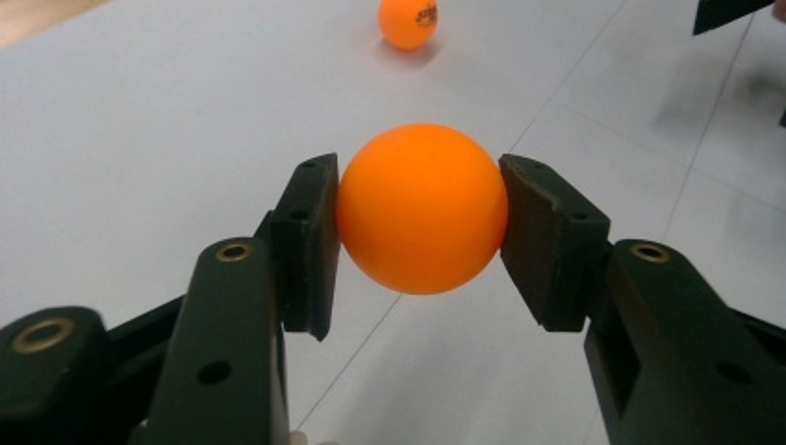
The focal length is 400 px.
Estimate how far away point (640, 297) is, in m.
0.065
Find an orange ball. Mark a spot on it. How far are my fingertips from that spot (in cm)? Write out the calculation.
Where the fingertips would meet: at (410, 205), depth ≈ 10.8 cm
Orange ball: at (410, 39), depth ≈ 26.3 cm
Forward = object depth − fingertip depth = 26.3 − 10.8 = 15.5 cm
Right of the fingertips ≈ 0.7 cm
Down from the fingertips ≈ -11.5 cm
Straight-line distance = √(forward² + right² + down²) = √(15.5² + 0.7² + (-11.5)²) = 19.3 cm
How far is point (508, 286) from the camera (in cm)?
19.0
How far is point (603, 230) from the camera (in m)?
0.078
